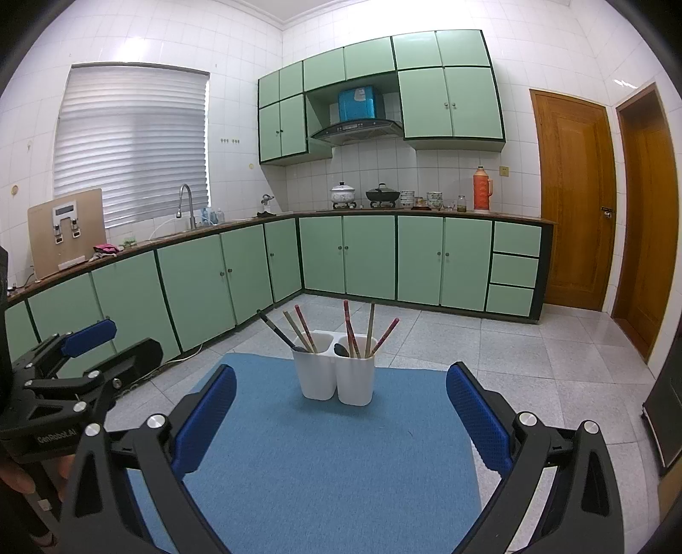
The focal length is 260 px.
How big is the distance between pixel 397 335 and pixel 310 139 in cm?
190.3

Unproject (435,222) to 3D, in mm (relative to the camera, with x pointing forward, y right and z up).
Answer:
(1785, 691, 494)

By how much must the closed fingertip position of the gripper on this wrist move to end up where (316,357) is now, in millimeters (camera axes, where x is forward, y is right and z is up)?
(315, -45, -82)

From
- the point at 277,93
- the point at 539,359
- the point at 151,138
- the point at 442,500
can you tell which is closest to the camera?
the point at 442,500

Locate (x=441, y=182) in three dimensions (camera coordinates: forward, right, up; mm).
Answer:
(2130, 920, 986)

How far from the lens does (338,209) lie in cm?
228.7

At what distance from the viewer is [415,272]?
199.0cm

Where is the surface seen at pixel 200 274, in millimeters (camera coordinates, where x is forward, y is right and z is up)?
(1524, -911, 101)

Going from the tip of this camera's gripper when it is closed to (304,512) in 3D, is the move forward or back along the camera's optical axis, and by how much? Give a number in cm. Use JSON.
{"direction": "forward", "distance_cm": 13.2}

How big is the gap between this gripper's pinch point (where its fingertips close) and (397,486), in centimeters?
31.2

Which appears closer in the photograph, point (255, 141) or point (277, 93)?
point (277, 93)

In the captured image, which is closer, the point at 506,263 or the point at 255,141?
the point at 506,263

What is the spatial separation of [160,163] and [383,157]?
2019 mm

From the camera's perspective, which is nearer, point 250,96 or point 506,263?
point 506,263

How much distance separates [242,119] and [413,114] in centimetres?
168.8

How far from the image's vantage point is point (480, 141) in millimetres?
1542

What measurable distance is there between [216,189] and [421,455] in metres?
2.450

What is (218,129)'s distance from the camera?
192.1 centimetres

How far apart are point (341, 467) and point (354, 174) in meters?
2.613

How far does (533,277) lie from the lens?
1.526 metres

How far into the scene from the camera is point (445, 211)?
176.2 cm

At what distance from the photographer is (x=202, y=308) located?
61.48 inches

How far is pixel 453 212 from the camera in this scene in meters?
1.693

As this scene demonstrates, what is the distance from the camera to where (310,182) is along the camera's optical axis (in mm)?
2765

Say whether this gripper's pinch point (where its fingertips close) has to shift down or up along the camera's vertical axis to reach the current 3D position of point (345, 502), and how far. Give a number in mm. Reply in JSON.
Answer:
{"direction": "down", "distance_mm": 262}

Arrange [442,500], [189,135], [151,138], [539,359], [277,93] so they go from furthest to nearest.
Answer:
[277,93]
[189,135]
[151,138]
[539,359]
[442,500]

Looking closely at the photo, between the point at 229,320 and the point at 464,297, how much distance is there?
1766 mm
